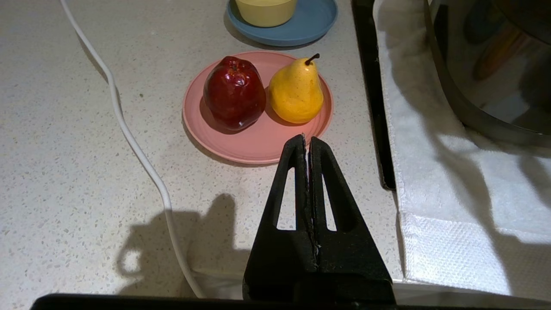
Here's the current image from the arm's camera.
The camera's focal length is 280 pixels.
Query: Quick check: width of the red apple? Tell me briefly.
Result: 2.5 inches
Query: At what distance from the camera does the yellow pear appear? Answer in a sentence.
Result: It's 12.3 inches away.
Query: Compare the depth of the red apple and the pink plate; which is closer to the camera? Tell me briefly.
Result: The red apple, I think.
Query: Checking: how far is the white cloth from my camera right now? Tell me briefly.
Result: Roughly 12.4 inches.
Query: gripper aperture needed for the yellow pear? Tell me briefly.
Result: Just about 2.4 inches.
